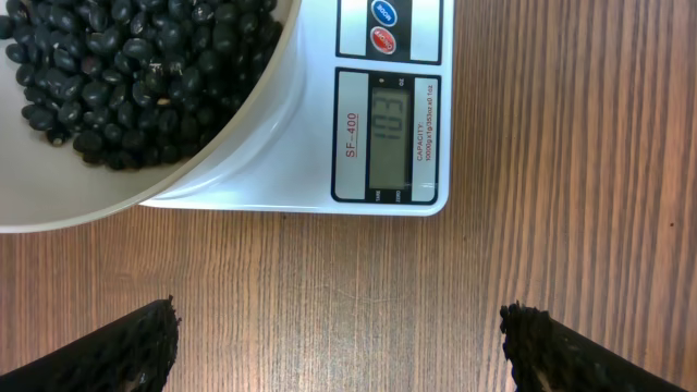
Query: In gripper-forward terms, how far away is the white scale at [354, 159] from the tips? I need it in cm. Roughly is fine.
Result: about 10 cm
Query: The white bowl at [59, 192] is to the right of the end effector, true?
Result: no
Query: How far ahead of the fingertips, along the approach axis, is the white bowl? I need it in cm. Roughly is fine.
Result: about 5 cm
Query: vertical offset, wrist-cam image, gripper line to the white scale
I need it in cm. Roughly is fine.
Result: 1 cm up
